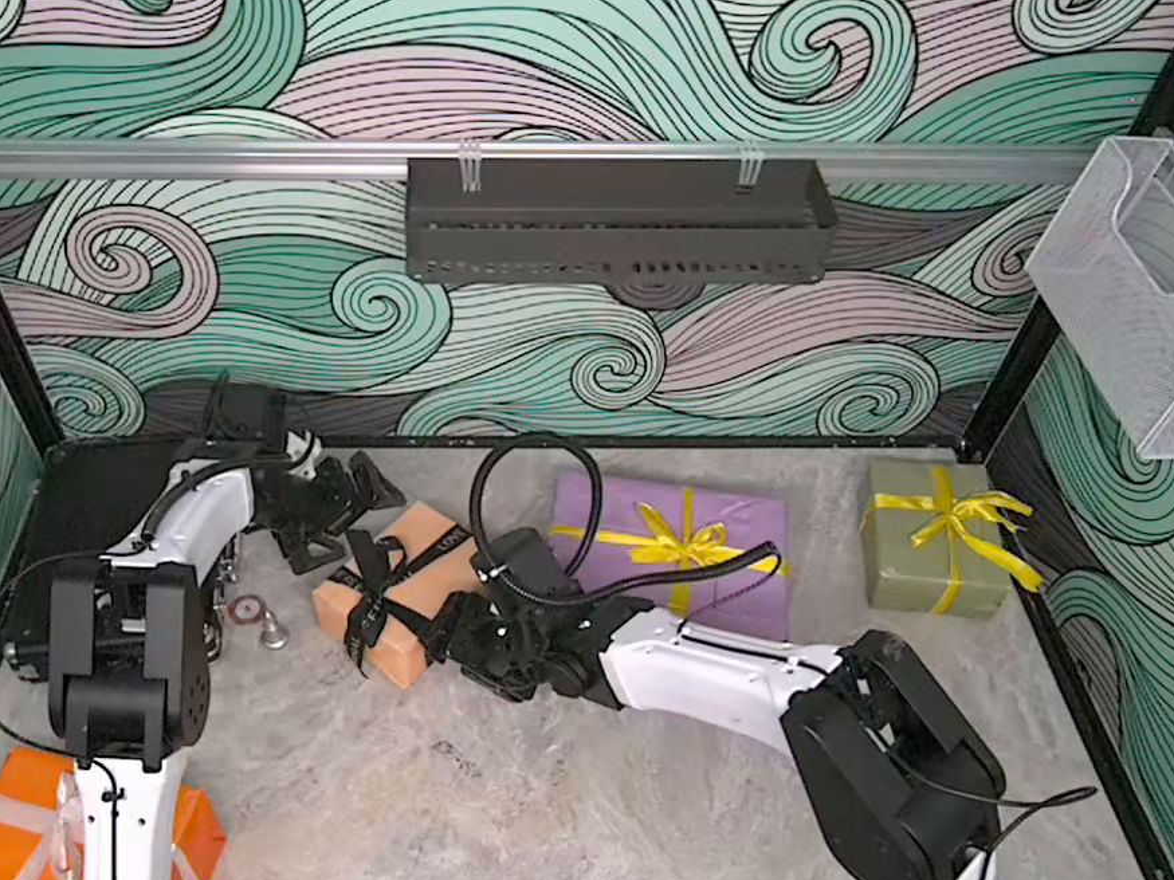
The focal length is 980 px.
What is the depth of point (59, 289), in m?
1.114
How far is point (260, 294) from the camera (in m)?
1.122
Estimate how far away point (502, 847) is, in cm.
90.2
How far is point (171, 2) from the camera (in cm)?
87.5
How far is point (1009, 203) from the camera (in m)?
1.032
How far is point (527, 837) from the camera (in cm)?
90.7
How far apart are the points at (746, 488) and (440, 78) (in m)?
0.597
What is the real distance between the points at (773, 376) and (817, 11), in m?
0.435
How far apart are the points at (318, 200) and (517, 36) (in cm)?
26.6
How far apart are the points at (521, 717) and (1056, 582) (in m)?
0.654
